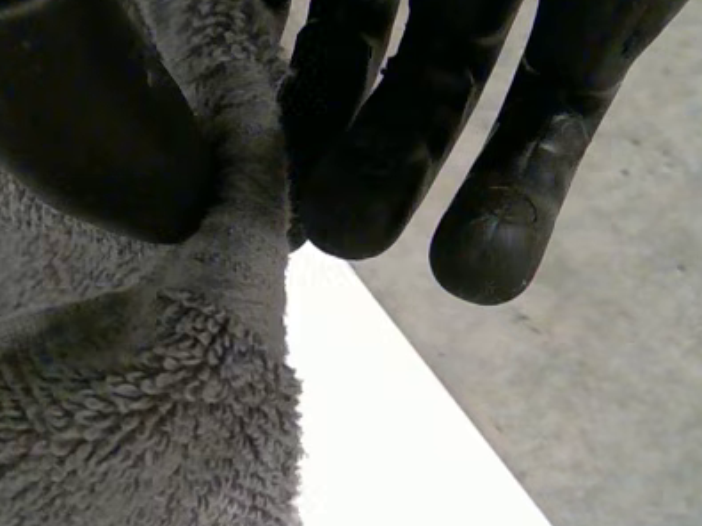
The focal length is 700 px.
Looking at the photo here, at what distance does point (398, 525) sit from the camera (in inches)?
22.70

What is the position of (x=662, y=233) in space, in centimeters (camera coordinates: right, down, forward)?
(27.6, -2.5, 66.5)

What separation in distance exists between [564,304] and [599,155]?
14.2 centimetres

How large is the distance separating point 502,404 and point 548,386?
4.9cm

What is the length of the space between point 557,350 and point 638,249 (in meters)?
0.12

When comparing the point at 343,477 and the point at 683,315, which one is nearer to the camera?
the point at 343,477

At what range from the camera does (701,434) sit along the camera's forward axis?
67.9cm

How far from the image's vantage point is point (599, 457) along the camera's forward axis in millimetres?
710

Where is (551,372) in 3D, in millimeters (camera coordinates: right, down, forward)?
(196, 109, 712)

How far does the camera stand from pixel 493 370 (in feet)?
2.40

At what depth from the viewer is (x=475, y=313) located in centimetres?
72.7

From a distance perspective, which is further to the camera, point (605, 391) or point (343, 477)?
point (605, 391)

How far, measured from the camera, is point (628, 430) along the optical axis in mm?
698

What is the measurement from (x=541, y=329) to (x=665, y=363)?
0.11 m

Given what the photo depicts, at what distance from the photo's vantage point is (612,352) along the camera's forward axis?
0.69 meters

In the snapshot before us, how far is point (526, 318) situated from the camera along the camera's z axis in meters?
0.71

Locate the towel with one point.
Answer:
(112, 494)
